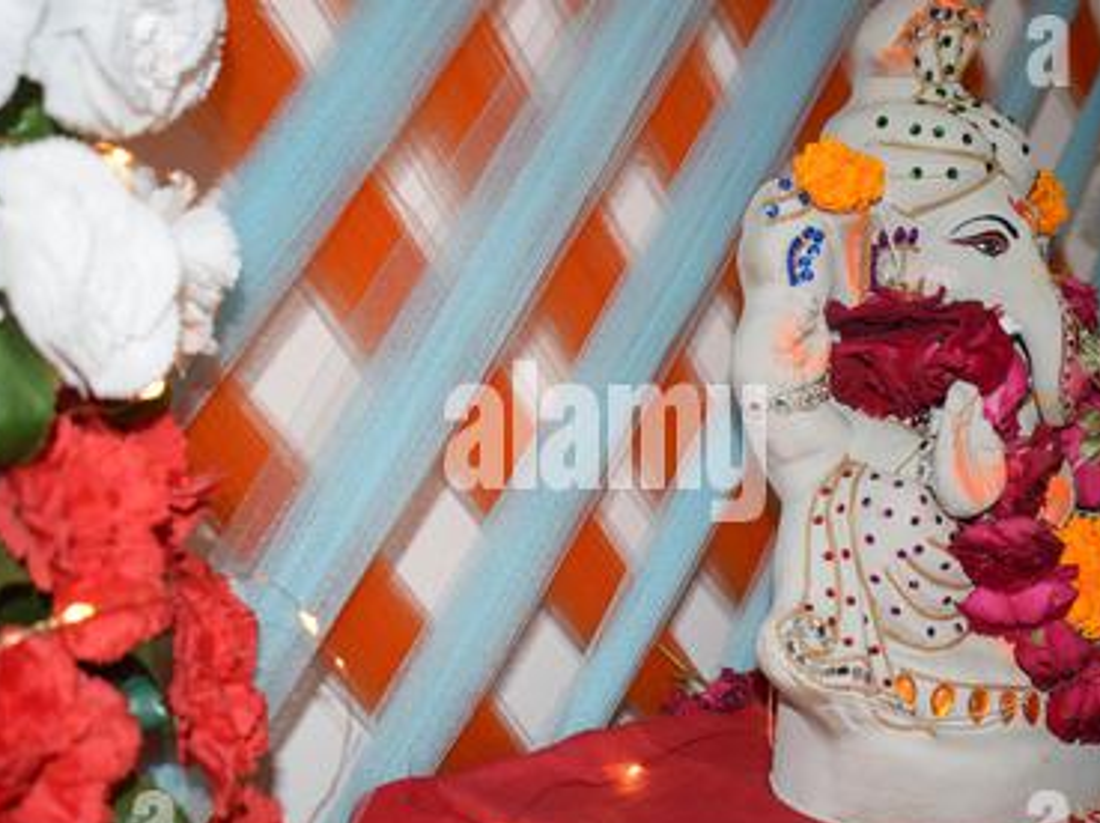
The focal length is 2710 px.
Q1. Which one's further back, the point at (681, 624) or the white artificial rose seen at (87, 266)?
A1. the point at (681, 624)

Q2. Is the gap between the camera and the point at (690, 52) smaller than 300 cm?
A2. yep

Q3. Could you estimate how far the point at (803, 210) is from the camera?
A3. about 116.1 cm

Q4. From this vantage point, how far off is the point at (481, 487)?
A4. about 127.1 cm

